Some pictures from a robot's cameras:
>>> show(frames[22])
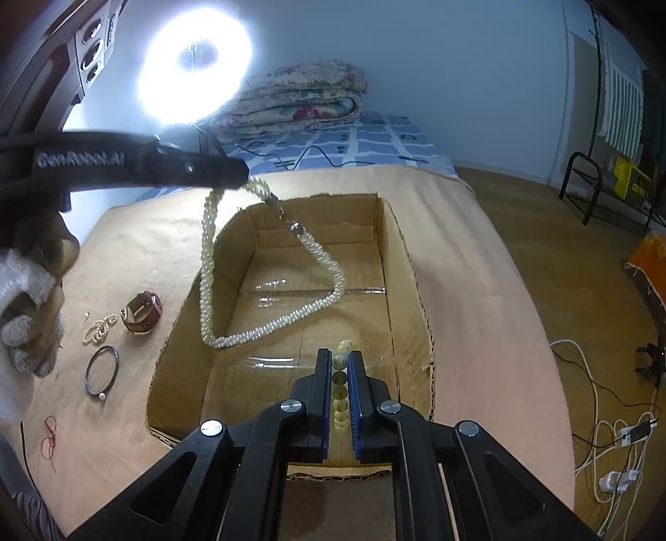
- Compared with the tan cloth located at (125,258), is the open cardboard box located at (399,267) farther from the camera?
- No.
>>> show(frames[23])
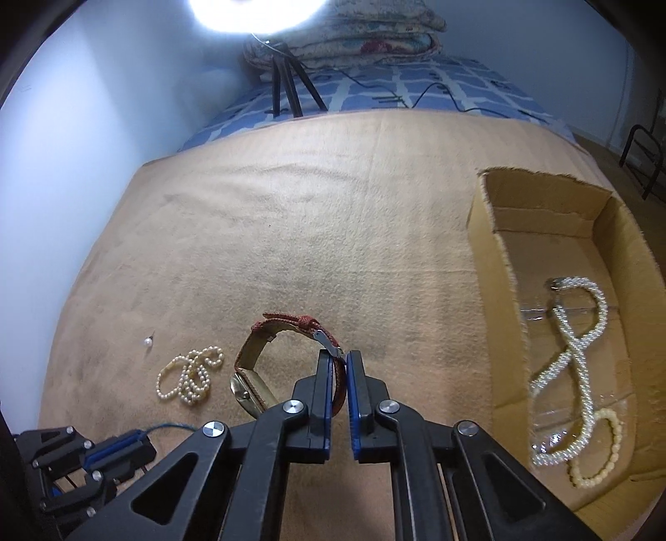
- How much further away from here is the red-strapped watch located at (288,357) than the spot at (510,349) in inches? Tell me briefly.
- 2.8 inches.
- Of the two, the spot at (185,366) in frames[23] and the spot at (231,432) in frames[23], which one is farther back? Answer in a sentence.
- The more distant is the spot at (185,366) in frames[23].
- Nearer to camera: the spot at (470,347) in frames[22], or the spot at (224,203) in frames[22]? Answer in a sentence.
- It's the spot at (470,347) in frames[22].
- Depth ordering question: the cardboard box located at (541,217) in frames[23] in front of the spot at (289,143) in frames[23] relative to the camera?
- Yes.
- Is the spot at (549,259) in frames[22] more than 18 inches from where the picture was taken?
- Yes.
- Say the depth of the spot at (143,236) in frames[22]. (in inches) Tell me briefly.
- Roughly 16.2 inches.
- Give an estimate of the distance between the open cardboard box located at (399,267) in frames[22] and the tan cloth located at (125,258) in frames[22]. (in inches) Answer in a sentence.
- My estimate is 18.9 inches.
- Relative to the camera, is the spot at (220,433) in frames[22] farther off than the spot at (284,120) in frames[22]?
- No.
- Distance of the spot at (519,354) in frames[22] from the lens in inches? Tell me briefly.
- 7.6 inches, roughly.
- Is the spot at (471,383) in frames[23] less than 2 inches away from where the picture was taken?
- No.
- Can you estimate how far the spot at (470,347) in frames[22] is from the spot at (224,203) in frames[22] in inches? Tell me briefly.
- 18.4 inches or so.
